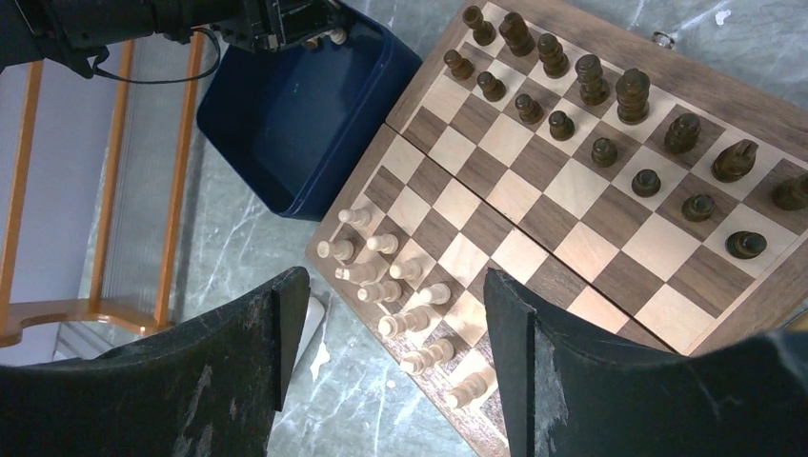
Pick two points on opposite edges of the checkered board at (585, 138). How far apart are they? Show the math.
Physical size ≈ 25.3 cm
Edges: (458, 41), (766, 276)
Size in pixels = √((766 − 458)² + (276 − 41)²) = 387 px
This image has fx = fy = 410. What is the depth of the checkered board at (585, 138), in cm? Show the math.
Distance = focal length × physical size ÷ size in pixels = 410 × 25.3 ÷ 387 = 26.8 cm
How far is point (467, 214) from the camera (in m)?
0.309
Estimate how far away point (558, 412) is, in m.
0.074
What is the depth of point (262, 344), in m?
0.105
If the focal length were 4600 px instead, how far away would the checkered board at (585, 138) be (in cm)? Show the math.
Distance = focal length × physical size ÷ size in pixels = 4600 × 25.3 ÷ 387 = 300.7 cm
